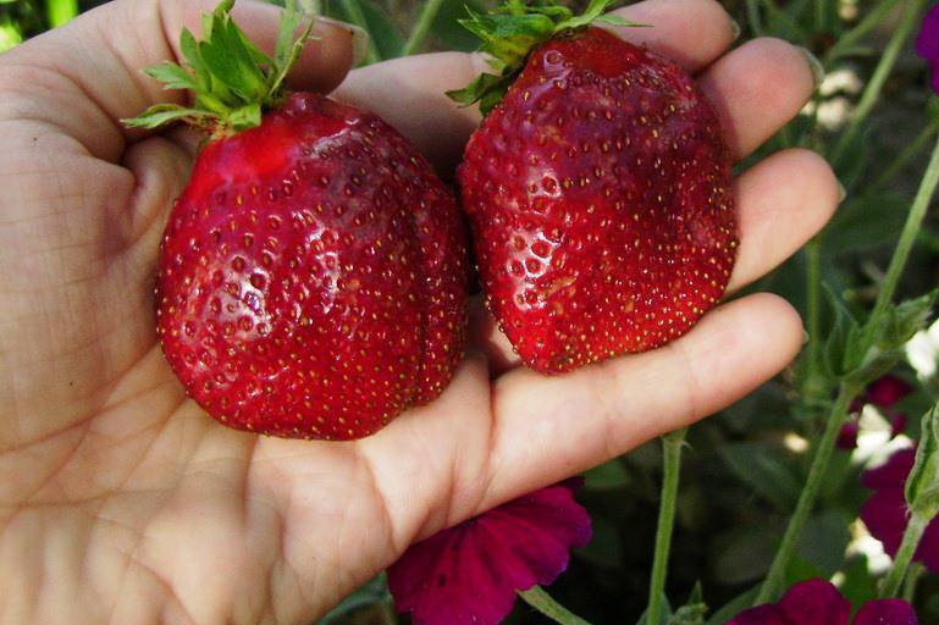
For a two-finger grasp, how wide is the red strawberry seen at (305, 256), in mm?
Answer: It's about 54 mm across.
Please, the length of the red strawberry seen at (305, 256), in mm?
Answer: 77 mm, roughly.
Depth to the strawberry calyx seen at (536, 31), please. (Unit: mm)
Answer: 307 mm.
depth from camera for the red strawberry seen at (305, 256)
(Unit: mm)
Answer: Estimated at 288 mm.
